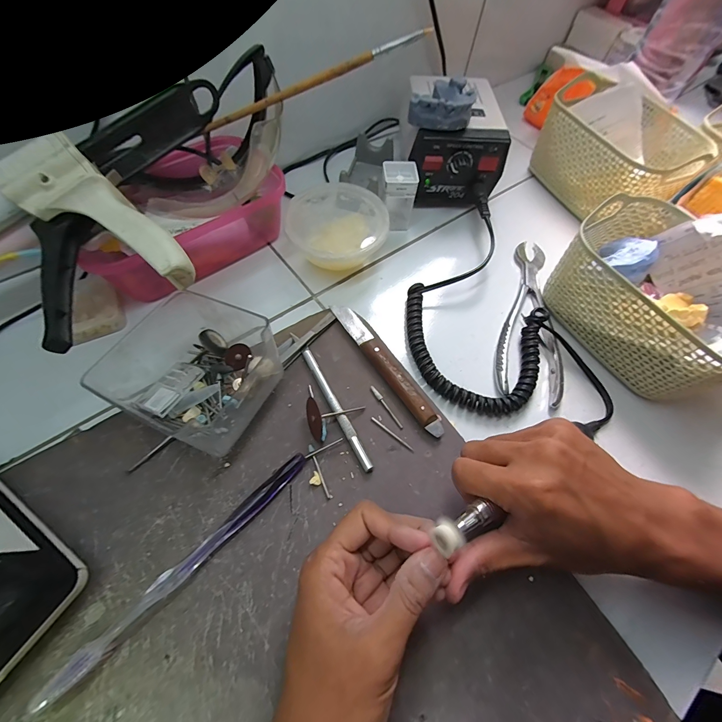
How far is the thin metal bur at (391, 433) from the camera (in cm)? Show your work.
Edges: (370, 417), (413, 451)
Real size parallel to the image plane ≈ 4.5 cm
Size in the image = √((413 - 370)² + (451 - 417)²) = 55 px
Focal length ≈ 340 px
Depth = focal length · real size / size in the image = 340 · 4.5 / 55 = 27.8 cm
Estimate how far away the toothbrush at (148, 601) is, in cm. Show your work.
Edges: (28, 715), (302, 456)
Real size parallel to the image plane ≈ 24.8 cm
Size in the image = √((302 - 28)² + (715 - 456)²) = 377 px
Depth = focal length · real size / size in the image = 340 · 24.8 / 377 = 22.4 cm
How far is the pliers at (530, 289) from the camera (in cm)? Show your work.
Edges: (524, 241), (555, 411)
Real size parallel to the image plane ≈ 17.2 cm
Size in the image = √((555 - 524)² + (411 - 241)²) = 173 px
Depth = focal length · real size / size in the image = 340 · 17.2 / 173 = 33.8 cm
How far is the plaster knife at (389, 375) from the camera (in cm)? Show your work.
Edges: (339, 307), (443, 434)
Real size parallel to the image plane ≈ 14.5 cm
Size in the image = √((443 - 339)² + (434 - 307)²) = 164 px
Depth = focal length · real size / size in the image = 340 · 14.5 / 164 = 30.1 cm
